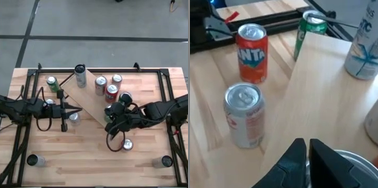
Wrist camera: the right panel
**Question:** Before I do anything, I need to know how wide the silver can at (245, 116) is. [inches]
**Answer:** 2.3 in

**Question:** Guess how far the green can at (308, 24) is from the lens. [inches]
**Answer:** 18.0 in

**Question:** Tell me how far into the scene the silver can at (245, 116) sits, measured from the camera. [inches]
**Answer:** 12.2 in

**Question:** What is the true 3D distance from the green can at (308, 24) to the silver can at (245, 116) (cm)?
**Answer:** 27.1 cm

